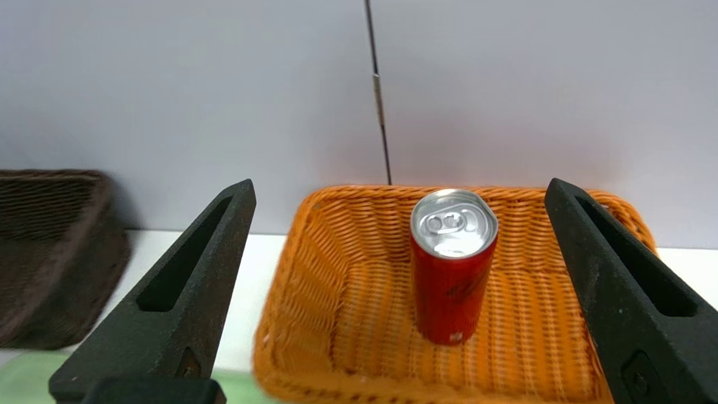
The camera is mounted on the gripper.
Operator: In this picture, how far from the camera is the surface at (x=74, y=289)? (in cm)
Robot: 38.5
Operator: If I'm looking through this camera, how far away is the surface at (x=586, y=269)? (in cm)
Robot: 9.4
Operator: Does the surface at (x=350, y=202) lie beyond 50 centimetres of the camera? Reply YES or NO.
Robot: NO.
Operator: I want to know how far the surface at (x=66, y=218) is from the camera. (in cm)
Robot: 47.6
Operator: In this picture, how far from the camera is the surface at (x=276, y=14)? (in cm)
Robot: 27.9
